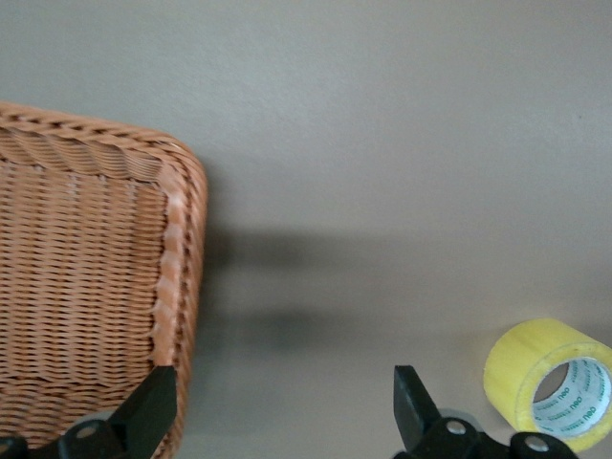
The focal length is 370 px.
[request] Tell me the distance between the camera and the spot at pixel x=40, y=31.
[reply] 259mm, roughly.
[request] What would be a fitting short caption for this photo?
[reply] Wicker basket and tape roll on grey
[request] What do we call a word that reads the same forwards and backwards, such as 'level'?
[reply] A word that reads the same in both directions is called a palindrome.
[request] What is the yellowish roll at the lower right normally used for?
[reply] It is normally used for sealing boxes and sticking things together.
[request] Which is the more distant of the spot at pixel x=395, y=345 and the brown basket at x=85, y=286?
[reply] The spot at pixel x=395, y=345 is further.
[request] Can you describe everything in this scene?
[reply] A brown woven basket sits at the left on a plain grey surface, and a roll of yellowish tape lies at the lower right. Two black gripper fingers reach in from the bottom edge, and soft shadows fall across the middle of the surface.
